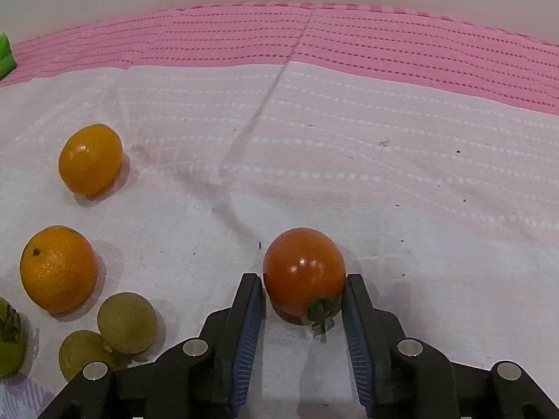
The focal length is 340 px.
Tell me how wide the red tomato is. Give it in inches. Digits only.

1.1

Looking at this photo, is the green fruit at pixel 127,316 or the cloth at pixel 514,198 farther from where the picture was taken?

cloth

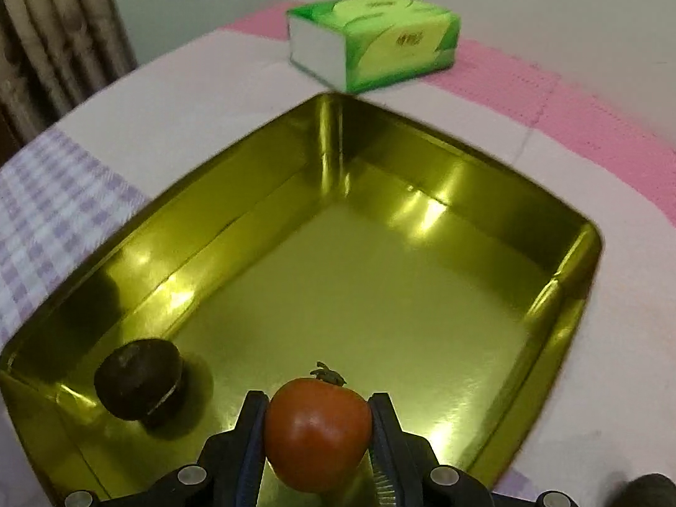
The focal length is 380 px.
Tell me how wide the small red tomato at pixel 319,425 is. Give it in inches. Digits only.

1.3

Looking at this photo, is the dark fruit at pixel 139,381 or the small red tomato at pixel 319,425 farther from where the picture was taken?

dark fruit

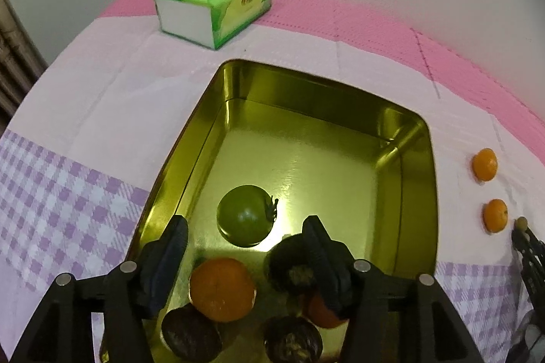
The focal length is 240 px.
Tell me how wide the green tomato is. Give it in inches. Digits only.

1.4

